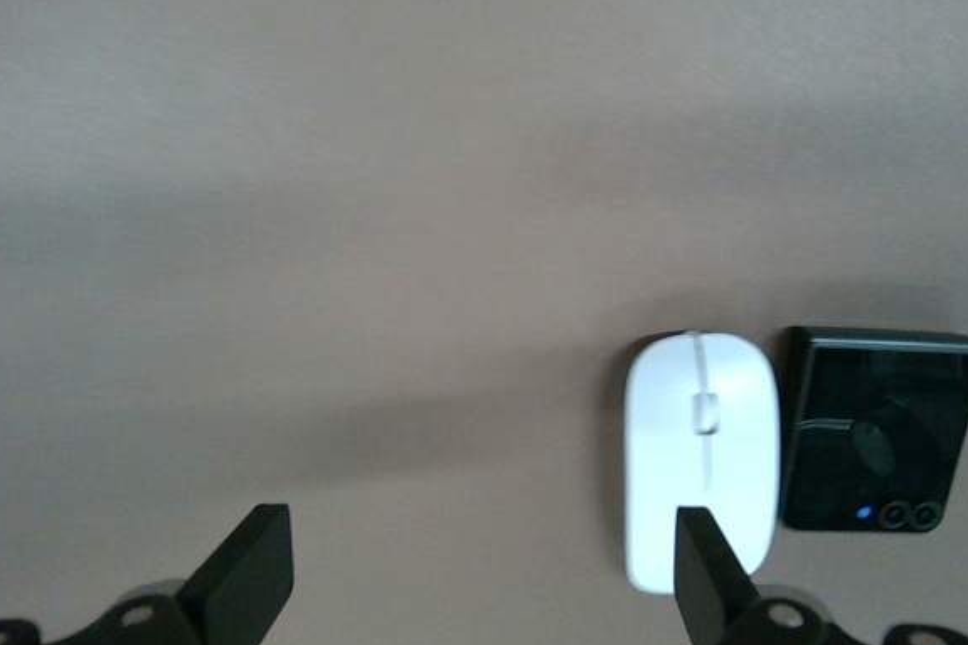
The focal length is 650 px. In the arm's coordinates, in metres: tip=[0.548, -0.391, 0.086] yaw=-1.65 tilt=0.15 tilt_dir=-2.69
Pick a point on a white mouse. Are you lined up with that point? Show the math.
White mouse: pixel (699, 410)
Where the gripper would land: (479, 405)
Gap right in the image: about 0.080 m
Gap up in the image: about 0.003 m
Image right, in the arm's axes = (cos(yaw), sin(yaw)) = (cos(-1.65), sin(-1.65)) = (-0.079, -0.997)
Image up, in the arm's axes = (-sin(yaw), cos(yaw)) = (0.997, -0.079)
Move = gap right * image right + gap up * image up = 0.080 * (-0.079, -0.997) + 0.003 * (0.997, -0.079) = (-0.003, -0.080) m
New position = tip + move = (0.548, -0.391) + (-0.003, -0.080) = (0.545, -0.471) m
Length of the move = sqrt((-0.003)^2 + (-0.080)^2) = 0.080 m
Lined up (within 0.02 m)? 0.080 >= 0.02, so no
